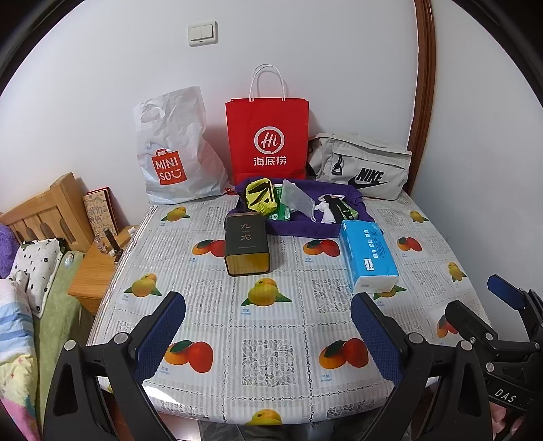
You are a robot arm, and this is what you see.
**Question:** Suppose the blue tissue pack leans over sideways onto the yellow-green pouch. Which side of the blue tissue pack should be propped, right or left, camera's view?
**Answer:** left

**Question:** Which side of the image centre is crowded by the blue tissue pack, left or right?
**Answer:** right

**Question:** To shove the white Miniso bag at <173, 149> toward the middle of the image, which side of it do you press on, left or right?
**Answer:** left

